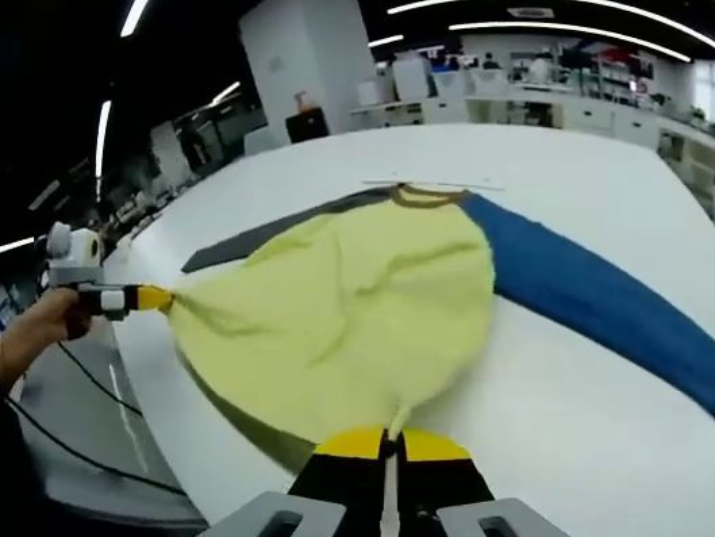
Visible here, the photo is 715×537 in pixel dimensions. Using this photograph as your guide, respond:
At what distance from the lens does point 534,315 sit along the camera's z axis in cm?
21.3

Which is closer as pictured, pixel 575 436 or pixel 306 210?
pixel 575 436

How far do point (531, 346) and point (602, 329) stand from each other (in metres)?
0.072

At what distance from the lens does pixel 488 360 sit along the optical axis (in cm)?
19.4

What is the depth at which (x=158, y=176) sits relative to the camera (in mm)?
4503

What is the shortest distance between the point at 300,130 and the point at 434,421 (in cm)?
295.7

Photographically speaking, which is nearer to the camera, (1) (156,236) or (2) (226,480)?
(2) (226,480)

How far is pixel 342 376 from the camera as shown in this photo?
8.07 inches

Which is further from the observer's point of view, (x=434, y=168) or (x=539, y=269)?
(x=434, y=168)

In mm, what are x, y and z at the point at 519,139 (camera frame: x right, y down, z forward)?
(433, -369, 644)

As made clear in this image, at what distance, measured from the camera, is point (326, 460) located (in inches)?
2.99

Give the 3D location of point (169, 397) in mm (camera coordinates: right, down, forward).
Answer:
(-230, 144, 264)

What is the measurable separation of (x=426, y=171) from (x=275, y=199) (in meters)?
0.368

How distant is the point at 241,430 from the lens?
207 mm

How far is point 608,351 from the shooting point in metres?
0.157

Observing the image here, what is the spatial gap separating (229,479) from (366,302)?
208mm

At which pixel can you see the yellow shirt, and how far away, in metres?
[349,313], 0.263 metres

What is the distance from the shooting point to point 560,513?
0.286 feet
